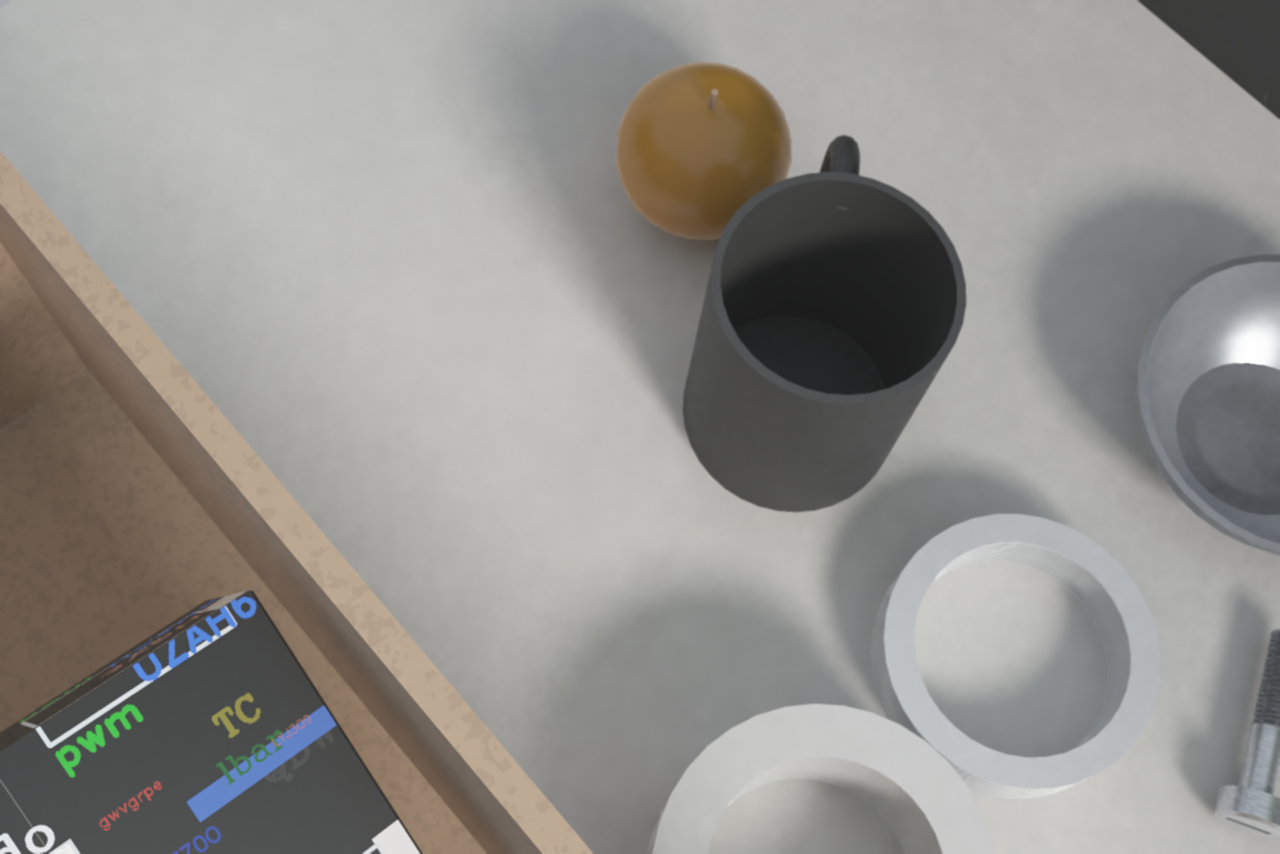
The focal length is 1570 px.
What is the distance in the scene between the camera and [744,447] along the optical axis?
540mm

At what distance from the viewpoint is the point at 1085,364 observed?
0.61 metres

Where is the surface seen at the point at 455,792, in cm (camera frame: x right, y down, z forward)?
(-5.1, 10.2, 43.8)

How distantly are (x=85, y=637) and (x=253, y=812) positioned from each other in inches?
8.38

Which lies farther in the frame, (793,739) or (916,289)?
(916,289)

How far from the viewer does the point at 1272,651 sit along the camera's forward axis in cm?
56.0

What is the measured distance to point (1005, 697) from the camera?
563 mm

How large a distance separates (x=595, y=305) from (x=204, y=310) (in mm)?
149

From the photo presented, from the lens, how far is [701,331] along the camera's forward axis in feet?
1.72

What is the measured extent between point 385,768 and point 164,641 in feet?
0.60

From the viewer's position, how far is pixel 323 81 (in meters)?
0.64

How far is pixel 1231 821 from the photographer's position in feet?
1.78

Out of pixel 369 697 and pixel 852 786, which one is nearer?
pixel 369 697

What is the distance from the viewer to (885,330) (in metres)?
0.58

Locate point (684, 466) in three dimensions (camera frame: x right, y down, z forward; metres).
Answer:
(0.017, 0.015, 0.587)

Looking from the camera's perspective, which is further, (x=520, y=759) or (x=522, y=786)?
(x=520, y=759)

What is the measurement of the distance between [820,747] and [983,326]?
196 millimetres
